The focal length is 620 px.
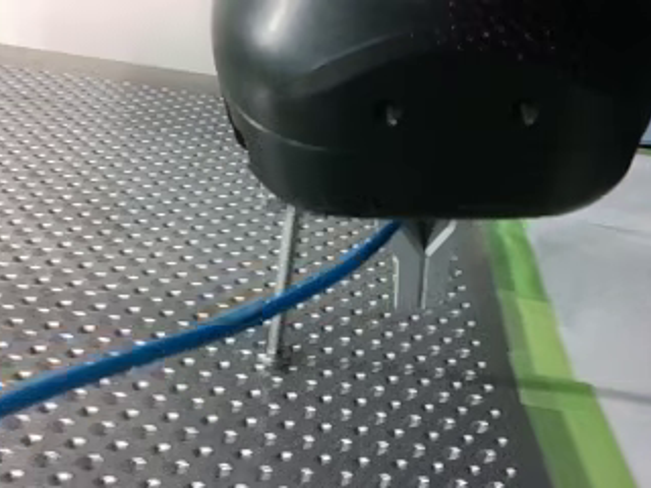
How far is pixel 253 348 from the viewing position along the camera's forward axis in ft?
1.231

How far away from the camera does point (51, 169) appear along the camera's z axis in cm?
51.8

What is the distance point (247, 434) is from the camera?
0.322 meters

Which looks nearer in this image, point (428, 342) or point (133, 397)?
point (133, 397)

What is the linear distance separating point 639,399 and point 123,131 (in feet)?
1.599

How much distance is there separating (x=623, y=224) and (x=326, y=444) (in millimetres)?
422

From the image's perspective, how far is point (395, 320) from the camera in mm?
414

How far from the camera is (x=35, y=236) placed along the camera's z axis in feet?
1.443

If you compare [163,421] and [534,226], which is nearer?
[163,421]

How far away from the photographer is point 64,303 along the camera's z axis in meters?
0.390

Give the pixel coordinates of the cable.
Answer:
(190, 336)

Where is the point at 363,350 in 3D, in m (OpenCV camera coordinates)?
(0.024, 0.067, 0.385)

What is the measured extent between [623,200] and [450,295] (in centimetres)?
31.4

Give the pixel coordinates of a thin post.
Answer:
[283, 283]

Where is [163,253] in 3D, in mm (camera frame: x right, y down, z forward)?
(-112, 7, 443)

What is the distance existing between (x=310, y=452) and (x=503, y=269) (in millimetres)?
242

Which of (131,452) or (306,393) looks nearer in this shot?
(131,452)

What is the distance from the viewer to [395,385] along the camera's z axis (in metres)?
0.364

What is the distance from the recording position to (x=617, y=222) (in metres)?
0.596
